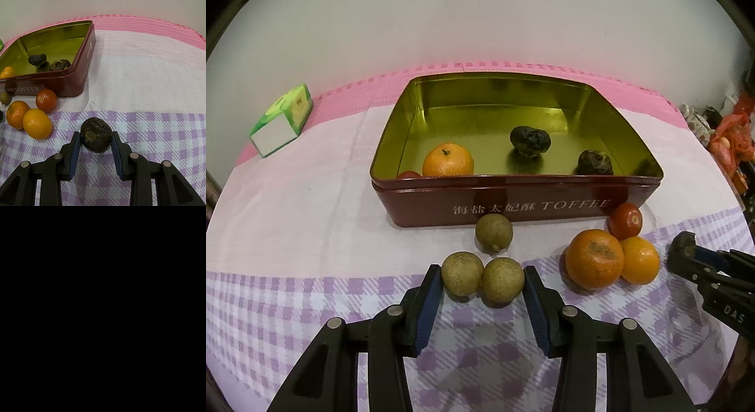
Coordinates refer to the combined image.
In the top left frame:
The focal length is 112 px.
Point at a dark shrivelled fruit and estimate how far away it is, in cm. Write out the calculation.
Pixel: (96, 137)
Endpoints: (89, 150), (102, 119)
Span in pixels = √((102 − 89)² + (150 − 119)²) = 34 px
Real span ≈ 3.5 cm
Depth = focal length × real span / span in pixels = 112 × 3.5 / 34 = 11.5 cm
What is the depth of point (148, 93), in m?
0.151
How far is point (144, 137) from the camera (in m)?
0.123
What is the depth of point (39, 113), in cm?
12.3
